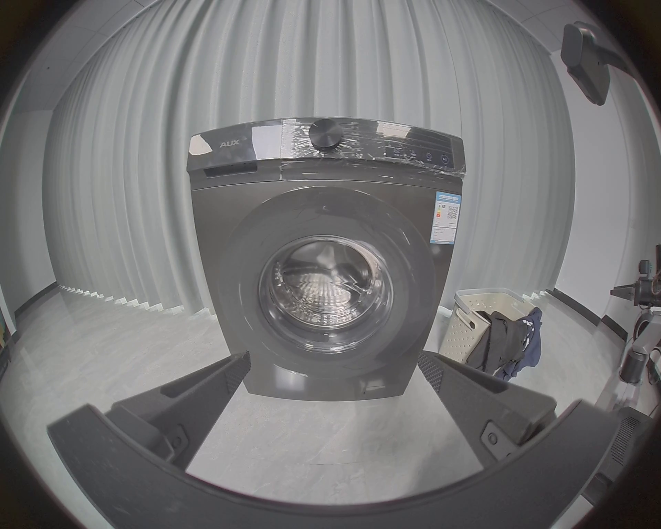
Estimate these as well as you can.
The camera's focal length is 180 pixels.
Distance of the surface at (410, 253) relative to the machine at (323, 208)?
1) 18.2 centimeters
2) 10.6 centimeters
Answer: 1) 18.2 centimeters
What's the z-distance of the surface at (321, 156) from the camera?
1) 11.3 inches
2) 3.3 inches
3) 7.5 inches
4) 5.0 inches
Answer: 1) 11.3 inches
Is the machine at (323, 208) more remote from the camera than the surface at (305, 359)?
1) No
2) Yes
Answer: 1) No
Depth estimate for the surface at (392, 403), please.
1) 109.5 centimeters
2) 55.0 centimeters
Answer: 2) 55.0 centimeters
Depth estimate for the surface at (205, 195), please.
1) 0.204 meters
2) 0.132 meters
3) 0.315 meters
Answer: 3) 0.315 meters
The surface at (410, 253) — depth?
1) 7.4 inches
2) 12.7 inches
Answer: 2) 12.7 inches
